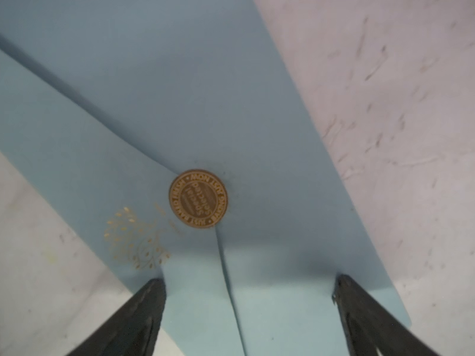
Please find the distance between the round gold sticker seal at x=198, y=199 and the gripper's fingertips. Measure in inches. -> Approximately 1.8 inches.
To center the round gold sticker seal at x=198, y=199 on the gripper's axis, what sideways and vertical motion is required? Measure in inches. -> Left 0.9 inches, up 1.6 inches.
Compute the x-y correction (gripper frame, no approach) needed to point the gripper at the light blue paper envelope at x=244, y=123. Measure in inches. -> Left 0.1 inches, up 2.7 inches.
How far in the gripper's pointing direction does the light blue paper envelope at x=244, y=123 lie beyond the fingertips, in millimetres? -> Approximately 18 millimetres.
